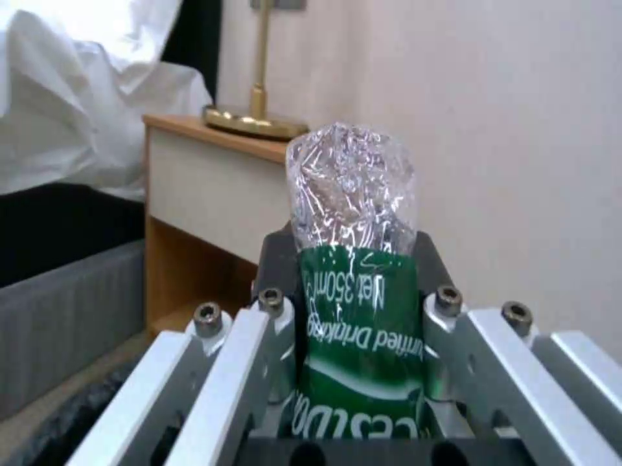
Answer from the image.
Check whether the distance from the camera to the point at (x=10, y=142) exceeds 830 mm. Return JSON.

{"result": false}

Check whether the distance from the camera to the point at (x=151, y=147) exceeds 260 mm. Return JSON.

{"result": true}

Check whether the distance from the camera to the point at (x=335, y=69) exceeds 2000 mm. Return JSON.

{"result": false}

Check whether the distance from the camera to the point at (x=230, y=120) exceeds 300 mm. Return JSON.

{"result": true}

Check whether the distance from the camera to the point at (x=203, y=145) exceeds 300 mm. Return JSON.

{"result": true}

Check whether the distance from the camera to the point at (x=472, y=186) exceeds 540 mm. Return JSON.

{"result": true}

